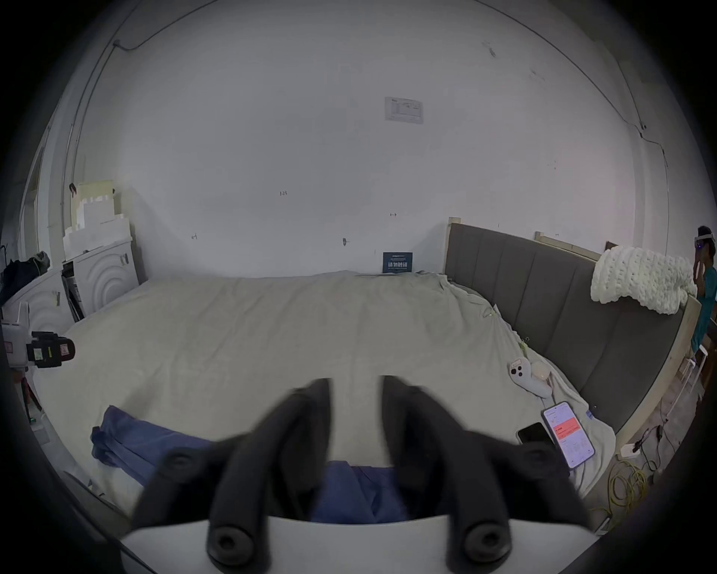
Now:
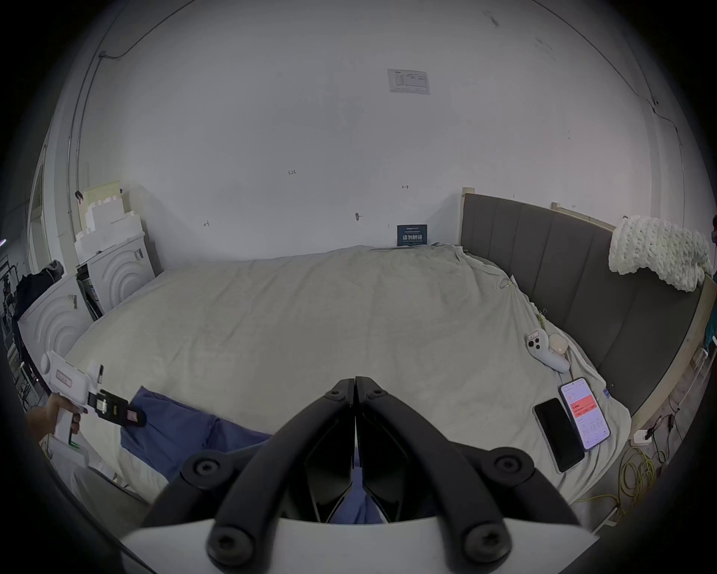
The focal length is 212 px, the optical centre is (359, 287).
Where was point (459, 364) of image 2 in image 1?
[442, 392]
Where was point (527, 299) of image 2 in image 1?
[509, 328]
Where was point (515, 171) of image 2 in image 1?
[501, 202]
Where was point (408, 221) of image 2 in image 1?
[394, 248]
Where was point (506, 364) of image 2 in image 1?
[489, 391]
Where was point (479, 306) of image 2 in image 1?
[462, 335]
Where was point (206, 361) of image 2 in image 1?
[188, 379]
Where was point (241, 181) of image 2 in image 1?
[233, 196]
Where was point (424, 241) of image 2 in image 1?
[409, 269]
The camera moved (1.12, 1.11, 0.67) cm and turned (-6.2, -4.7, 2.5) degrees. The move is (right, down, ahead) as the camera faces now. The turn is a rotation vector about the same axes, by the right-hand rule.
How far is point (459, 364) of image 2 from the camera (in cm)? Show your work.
Match in image 1: (442, 392)
Lens distortion: too large to triangulate
Depth by eye ≈ 39.6 cm
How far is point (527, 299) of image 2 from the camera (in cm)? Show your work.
Match in image 1: (509, 328)
Lens distortion: too large to triangulate
Depth by eye ≈ 50.9 cm
